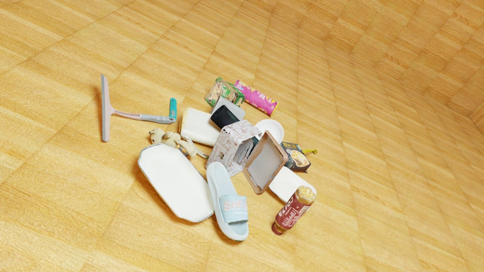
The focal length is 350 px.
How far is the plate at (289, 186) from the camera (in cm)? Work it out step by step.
Opposite edges: (281, 168), (316, 193)
Actual size parallel to the image plane: about 14.9 cm
Size in pixels = sqrt((316 - 281)^2 + (193 - 168)^2) = 43 px
Depth = focal length * actual size / size in pixels = 350 * 14.9 / 43 = 121.3 cm
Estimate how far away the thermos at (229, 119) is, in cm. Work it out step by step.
Opposite edges: (222, 104), (222, 159)
Actual size parallel to the image plane: about 18.8 cm
Size in pixels = 159 - 104 = 55 px
Depth = focal length * actual size / size in pixels = 350 * 18.8 / 55 = 119.6 cm
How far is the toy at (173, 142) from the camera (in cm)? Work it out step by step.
Opposite edges: (149, 133), (196, 149)
Actual size parallel to the image plane: about 15.4 cm
Size in pixels = sqrt((196 - 149)^2 + (149 - 133)^2) = 50 px
Depth = focal length * actual size / size in pixels = 350 * 15.4 / 50 = 107.8 cm
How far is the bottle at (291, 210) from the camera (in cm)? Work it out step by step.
Opposite edges: (310, 188), (275, 233)
Actual size parallel to the image plane: about 16.3 cm
Size in pixels = sqrt((310 - 275)^2 + (233 - 188)^2) = 57 px
Depth = focal length * actual size / size in pixels = 350 * 16.3 / 57 = 100.1 cm
